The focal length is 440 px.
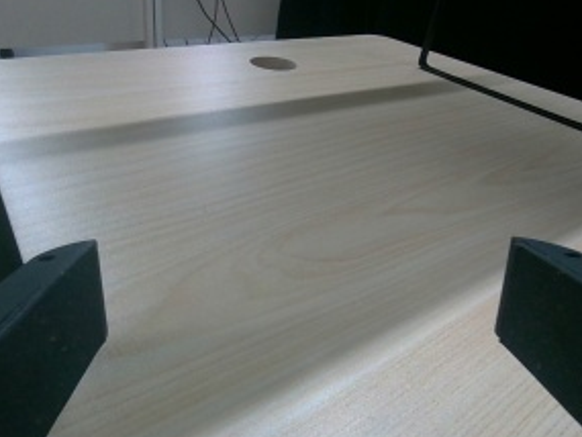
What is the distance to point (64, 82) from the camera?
0.370 metres

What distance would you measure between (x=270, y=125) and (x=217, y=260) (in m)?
0.172

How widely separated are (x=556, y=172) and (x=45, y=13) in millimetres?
1530

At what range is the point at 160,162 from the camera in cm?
27.7

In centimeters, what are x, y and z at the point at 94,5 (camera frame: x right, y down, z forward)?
(-64.8, -70.5, 142.7)

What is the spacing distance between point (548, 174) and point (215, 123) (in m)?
0.254

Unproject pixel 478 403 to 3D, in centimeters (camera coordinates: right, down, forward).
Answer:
(6.6, 6.5, 15.9)

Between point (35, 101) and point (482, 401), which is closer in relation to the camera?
point (482, 401)

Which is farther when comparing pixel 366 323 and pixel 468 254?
pixel 468 254

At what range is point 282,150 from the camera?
314 millimetres

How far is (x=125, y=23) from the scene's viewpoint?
151.3 centimetres

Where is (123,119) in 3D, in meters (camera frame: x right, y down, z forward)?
(-0.125, -0.073, 0.323)

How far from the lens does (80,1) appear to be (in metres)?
1.396

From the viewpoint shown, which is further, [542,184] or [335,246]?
[542,184]

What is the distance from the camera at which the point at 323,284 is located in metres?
0.201

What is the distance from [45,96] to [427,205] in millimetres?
298

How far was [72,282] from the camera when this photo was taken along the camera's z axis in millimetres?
74

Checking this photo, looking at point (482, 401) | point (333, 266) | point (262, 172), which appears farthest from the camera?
point (262, 172)

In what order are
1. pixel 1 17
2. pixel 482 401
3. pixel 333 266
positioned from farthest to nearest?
1. pixel 1 17
2. pixel 333 266
3. pixel 482 401

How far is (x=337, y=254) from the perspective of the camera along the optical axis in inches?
8.74

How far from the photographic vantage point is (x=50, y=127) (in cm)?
29.6

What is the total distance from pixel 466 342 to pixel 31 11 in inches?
63.08

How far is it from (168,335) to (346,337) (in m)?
0.069
